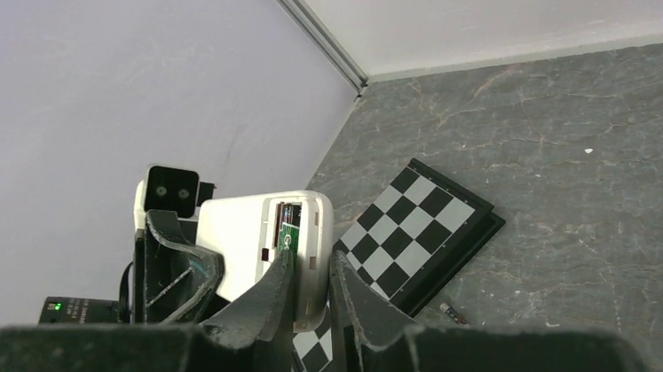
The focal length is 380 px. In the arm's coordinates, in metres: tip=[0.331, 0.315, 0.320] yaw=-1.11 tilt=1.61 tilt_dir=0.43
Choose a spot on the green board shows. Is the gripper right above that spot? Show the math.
Green board shows: pixel (288, 234)
Where the gripper would land: (312, 256)
Error right in the picture: about -0.005 m
Error up in the picture: about 0.008 m
Picture right, in the arm's axes = (cos(yaw), sin(yaw)) = (cos(-1.11), sin(-1.11)) = (0.445, -0.896)
Picture up, in the arm's axes = (-sin(yaw), cos(yaw)) = (0.896, 0.445)
Move = error right * picture right + error up * picture up = -0.005 * (0.445, -0.896) + 0.008 * (0.896, 0.445) = (0.005, 0.008) m
Goal = tip + move = (0.331, 0.315) + (0.005, 0.008) = (0.336, 0.323) m
Distance to move = sqrt(0.005^2 + 0.008^2) = 0.009 m
Lined up (within 0.02 m)? 0.009 < 0.02, so yes
